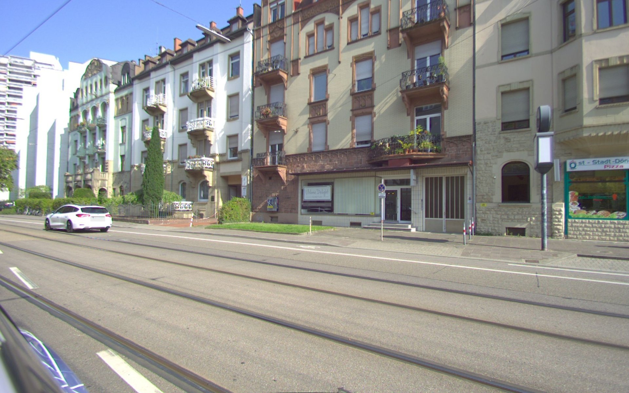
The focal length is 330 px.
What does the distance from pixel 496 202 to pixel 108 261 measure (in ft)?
54.3

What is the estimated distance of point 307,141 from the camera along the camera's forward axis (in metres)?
23.3

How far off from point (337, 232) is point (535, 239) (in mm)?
9371

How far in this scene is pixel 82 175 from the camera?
41497 mm

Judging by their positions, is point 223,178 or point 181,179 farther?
point 181,179

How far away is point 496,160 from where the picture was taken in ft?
53.8

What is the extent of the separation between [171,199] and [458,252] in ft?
75.8

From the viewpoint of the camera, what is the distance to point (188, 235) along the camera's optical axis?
17.0m

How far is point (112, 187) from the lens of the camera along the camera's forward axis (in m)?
40.8

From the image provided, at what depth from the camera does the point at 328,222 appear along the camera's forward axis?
2198 centimetres

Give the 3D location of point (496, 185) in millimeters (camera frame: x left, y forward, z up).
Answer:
(-9319, 16331, 489)

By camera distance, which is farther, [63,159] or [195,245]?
[63,159]

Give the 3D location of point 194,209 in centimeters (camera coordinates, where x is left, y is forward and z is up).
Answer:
(1061, 3017, -125)

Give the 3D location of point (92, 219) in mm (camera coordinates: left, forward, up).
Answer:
(10538, 15856, -1152)

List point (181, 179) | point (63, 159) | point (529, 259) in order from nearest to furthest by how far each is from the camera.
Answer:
point (529, 259)
point (181, 179)
point (63, 159)

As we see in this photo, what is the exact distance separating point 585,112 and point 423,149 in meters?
6.93

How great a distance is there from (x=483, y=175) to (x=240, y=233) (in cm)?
1317

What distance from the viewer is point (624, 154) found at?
13577 mm

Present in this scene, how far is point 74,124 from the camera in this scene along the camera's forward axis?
49.5m

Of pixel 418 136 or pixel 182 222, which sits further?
pixel 182 222

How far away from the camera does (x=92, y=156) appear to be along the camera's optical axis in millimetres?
43568

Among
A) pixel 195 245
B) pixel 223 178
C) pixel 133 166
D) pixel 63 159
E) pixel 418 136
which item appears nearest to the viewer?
pixel 195 245

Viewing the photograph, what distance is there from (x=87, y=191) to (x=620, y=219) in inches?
1700
